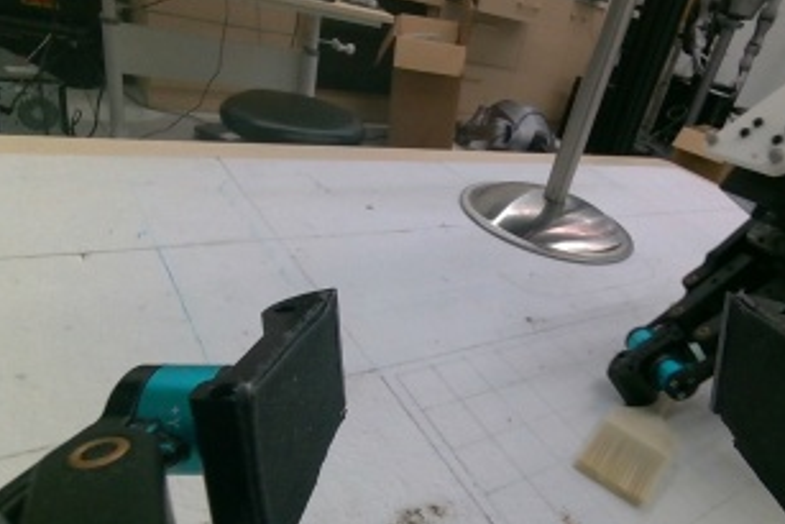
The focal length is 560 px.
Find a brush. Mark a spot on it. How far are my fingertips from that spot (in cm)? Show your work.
Where the fingertips would meet: at (523, 335), depth ≈ 11.4 cm
Brush: at (625, 458), depth ≈ 24.2 cm
Ahead = object depth - fingertip depth = 24.2 - 11.4 = 12.8 cm
Right of the fingertips ≈ 5.6 cm
Down from the fingertips ≈ 6.2 cm
Total distance = √(ahead² + right² + down²) = √(12.8² + 5.6² + 6.2²) = 15.3 cm
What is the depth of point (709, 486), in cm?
24.0
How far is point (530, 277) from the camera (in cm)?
37.1
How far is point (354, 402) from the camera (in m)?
0.232
